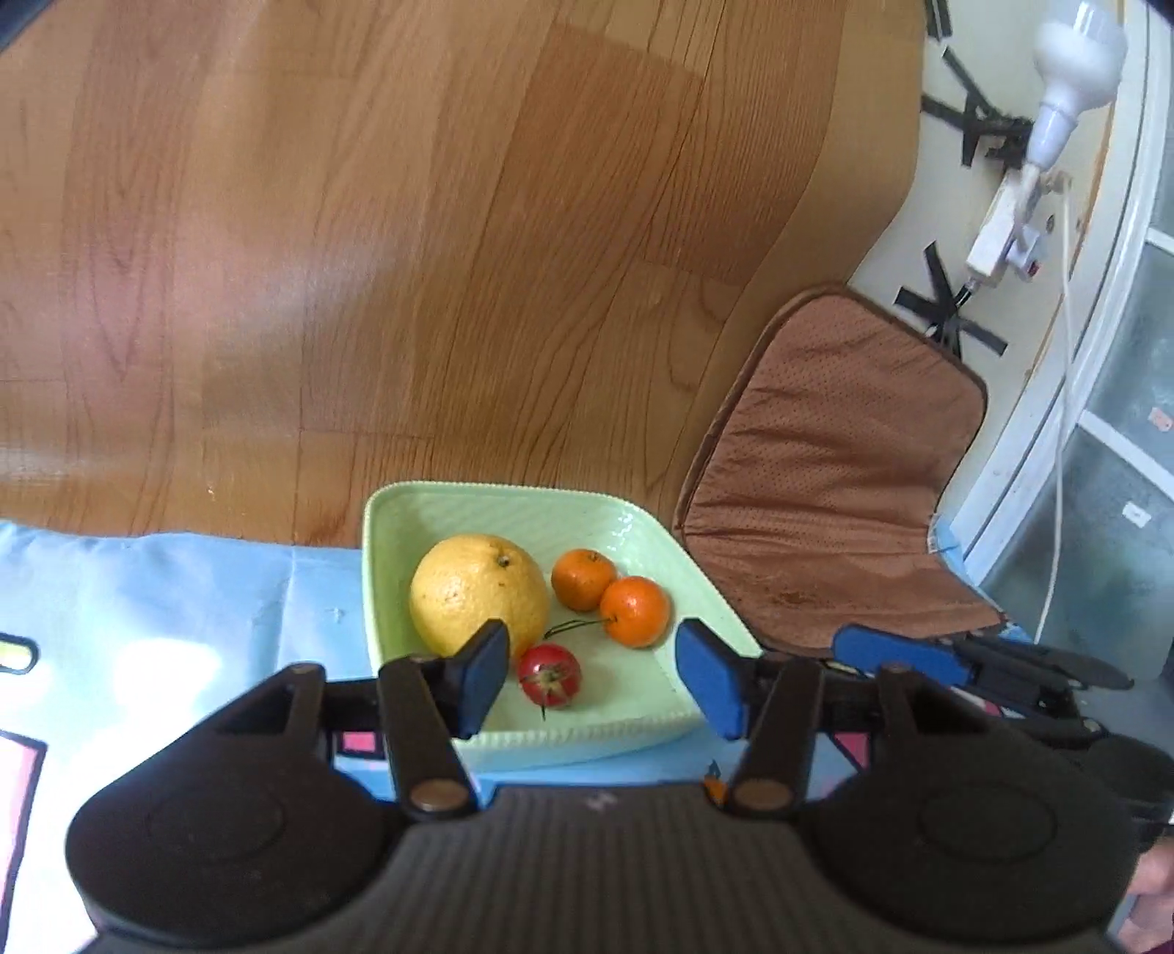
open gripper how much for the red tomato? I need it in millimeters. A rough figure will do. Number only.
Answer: 31
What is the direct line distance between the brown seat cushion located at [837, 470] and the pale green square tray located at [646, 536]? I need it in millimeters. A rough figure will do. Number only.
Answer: 232
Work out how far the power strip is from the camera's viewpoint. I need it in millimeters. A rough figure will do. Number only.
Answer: 347
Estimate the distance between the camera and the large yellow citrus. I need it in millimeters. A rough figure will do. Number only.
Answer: 228
